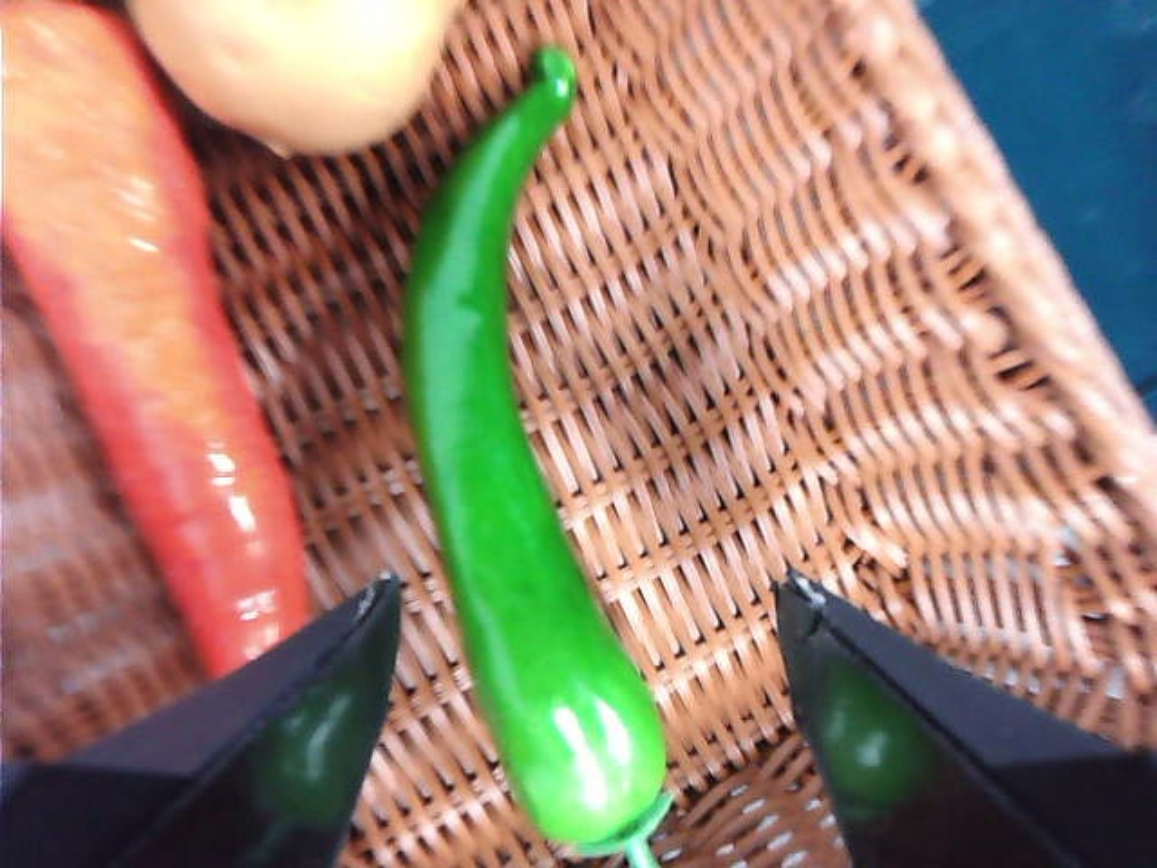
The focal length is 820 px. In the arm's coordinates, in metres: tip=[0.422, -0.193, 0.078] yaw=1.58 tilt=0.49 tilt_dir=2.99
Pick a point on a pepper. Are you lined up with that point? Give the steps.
Pepper: pixel (498, 525)
Going straight down, the gripper lands at: (581, 592)
Gap right in the image ≈ -0.016 m
Gap up in the image ≈ 0.013 m
Image right, in the arm's axes = (cos(yaw), sin(yaw)) = (cos(1.58), sin(1.58)) = (-0.009, 1.000)
Image up, in the arm's axes = (-sin(yaw), cos(yaw)) = (-1.000, -0.009)
Move = gap right · image right + gap up · image up = -0.016 · (-0.009, 1.000) + 0.013 · (-1.000, -0.009) = (-0.013, -0.016) m
Target = tip + move = (0.422, -0.193) + (-0.013, -0.016) = (0.409, -0.209) m
Length of the move = √((-0.013)² + (-0.016)²) = 0.021 m
Lined up (within 0.02 m)? 0.021 ≥ 0.02, so no
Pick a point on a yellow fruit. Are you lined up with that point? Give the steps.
Yellow fruit: pixel (299, 62)
Going straight down, the gripper lands at: (581, 592)
Gap right in the image ≈ -0.052 m
Gap up in the image ≈ 0.096 m
Image right, in the arm's axes = (cos(yaw), sin(yaw)) = (cos(1.58), sin(1.58)) = (-0.009, 1.000)
Image up, in the arm's axes = (-sin(yaw), cos(yaw)) = (-1.000, -0.009)
Move = gap right · image right + gap up · image up = -0.052 · (-0.009, 1.000) + 0.096 · (-1.000, -0.009) = (-0.096, -0.053) m
Target = tip + move = (0.422, -0.193) + (-0.096, -0.053) = (0.326, -0.246) m
Length of the move = √((-0.096)² + (-0.053)²) = 0.110 m
Lined up (within 0.02 m)? 0.110 ≥ 0.02, so no
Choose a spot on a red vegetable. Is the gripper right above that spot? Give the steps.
Red vegetable: pixel (154, 362)
Going straight down, the gripper lands at: (581, 592)
Gap right in the image ≈ -0.080 m
Gap up in the image ≈ 0.043 m
Image right, in the arm's axes = (cos(yaw), sin(yaw)) = (cos(1.58), sin(1.58)) = (-0.009, 1.000)
Image up, in the arm's axes = (-sin(yaw), cos(yaw)) = (-1.000, -0.009)
Move = gap right · image right + gap up · image up = -0.080 · (-0.009, 1.000) + 0.043 · (-1.000, -0.009) = (-0.042, -0.080) m
Target = tip + move = (0.422, -0.193) + (-0.042, -0.080) = (0.380, -0.273) m
Length of the move = √((-0.042)² + (-0.080)²) = 0.090 m
Lined up (within 0.02 m)? 0.090 ≥ 0.02, so no
